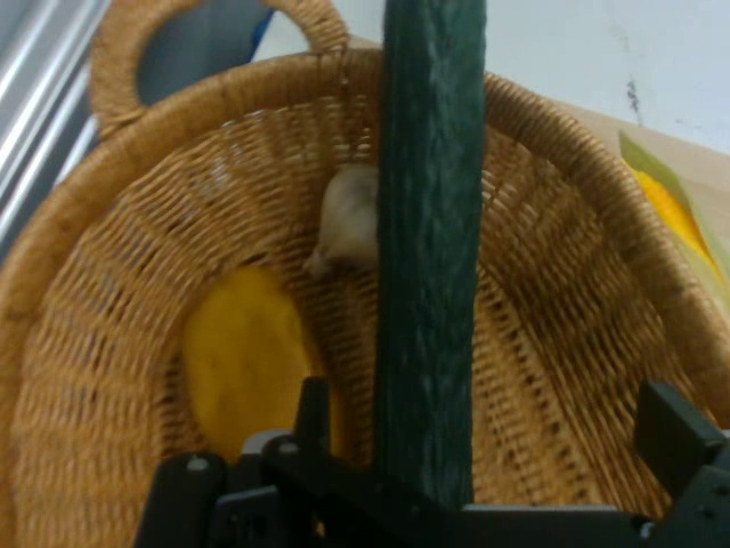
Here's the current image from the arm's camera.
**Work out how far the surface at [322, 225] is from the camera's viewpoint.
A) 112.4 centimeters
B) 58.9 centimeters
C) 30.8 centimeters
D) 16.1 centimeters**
C

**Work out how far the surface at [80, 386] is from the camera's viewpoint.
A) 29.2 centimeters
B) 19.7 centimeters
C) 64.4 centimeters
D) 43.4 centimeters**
A

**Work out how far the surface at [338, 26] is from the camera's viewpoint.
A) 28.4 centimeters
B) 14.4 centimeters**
A

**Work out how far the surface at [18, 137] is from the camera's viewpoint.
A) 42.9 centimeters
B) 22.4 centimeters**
A

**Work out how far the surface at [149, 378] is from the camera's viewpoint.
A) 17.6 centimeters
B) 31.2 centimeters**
B

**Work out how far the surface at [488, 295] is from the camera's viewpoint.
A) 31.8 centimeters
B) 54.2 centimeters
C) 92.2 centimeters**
A

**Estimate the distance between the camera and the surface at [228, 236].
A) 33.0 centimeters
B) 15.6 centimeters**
A

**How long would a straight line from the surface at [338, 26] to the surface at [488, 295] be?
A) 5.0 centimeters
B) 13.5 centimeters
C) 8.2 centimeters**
B

